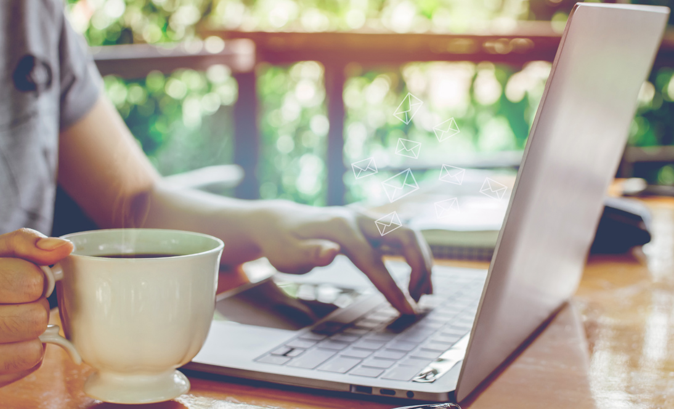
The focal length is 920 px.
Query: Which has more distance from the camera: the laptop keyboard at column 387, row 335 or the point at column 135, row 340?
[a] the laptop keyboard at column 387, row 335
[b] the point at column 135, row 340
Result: [a]
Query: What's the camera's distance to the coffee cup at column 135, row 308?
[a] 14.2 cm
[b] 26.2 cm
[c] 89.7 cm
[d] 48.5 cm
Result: [d]
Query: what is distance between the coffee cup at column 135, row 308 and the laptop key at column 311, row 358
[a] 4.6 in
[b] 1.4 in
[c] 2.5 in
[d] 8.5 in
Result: [a]
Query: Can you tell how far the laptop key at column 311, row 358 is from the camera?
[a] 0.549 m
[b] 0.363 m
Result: [a]
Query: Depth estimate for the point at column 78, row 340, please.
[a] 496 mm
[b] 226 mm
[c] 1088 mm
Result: [a]
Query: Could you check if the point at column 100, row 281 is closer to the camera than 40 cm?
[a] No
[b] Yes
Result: [a]
